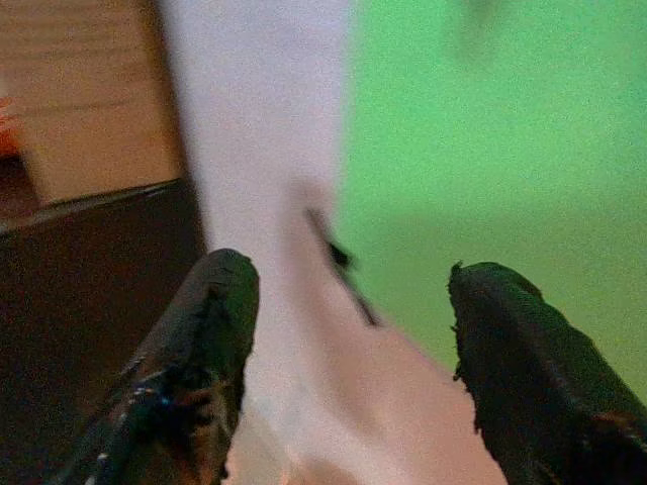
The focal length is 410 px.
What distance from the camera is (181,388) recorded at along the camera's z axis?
0.195 ft

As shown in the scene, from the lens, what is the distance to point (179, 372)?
6.0 centimetres

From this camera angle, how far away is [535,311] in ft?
0.240

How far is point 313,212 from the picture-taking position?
15.97 inches

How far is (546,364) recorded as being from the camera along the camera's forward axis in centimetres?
6.4

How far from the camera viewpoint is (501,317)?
0.075 meters

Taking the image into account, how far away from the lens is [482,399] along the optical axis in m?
0.080

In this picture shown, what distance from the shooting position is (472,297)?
0.087m
